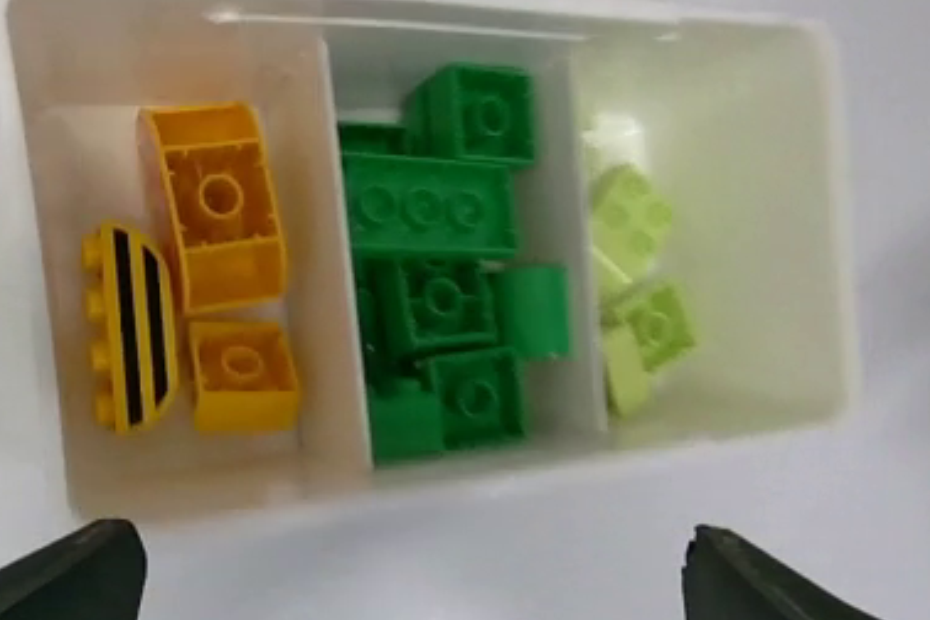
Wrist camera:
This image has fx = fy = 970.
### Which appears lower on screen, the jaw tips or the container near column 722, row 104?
The jaw tips.

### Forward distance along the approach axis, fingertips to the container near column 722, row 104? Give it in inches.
9.8 in.

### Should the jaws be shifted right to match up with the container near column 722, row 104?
Yes.

